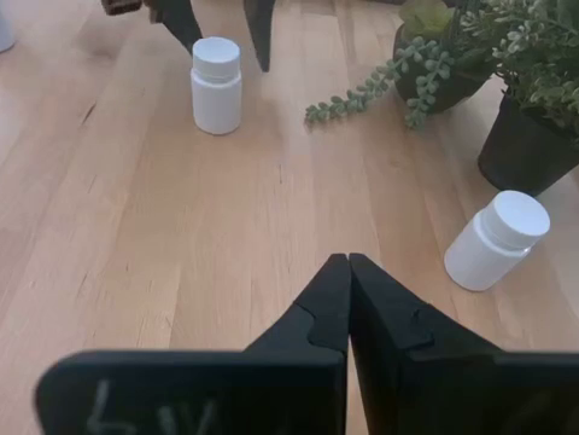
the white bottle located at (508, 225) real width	40 mm.
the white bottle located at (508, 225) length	77 mm.
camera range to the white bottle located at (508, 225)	235 mm.
